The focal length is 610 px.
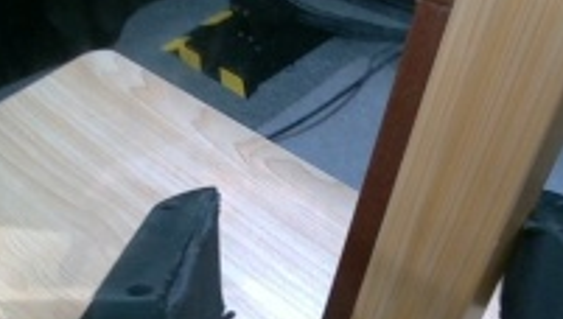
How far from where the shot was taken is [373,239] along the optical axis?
8.3 centimetres

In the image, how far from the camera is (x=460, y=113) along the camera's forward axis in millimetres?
71

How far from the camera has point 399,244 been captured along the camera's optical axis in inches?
3.16

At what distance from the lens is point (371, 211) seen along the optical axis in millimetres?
82

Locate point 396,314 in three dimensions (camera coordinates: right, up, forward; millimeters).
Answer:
(16, -22, 83)

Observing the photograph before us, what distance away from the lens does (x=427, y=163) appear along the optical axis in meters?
0.075

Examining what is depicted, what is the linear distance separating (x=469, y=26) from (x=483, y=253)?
2.7cm

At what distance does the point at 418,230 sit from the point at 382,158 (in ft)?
0.035

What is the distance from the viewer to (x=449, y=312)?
0.078 meters

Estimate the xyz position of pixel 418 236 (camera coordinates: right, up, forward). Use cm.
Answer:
(1.8, -1.0, 7.8)

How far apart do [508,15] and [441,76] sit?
10 mm

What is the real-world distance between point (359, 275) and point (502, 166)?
27 mm

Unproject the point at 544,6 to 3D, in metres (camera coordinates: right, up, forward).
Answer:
(0.028, 0.016, 0.064)

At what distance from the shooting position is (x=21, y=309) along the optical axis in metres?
0.239

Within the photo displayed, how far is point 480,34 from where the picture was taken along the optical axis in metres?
0.067

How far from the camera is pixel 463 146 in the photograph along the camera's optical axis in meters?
0.072

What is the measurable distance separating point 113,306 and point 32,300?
0.589 ft
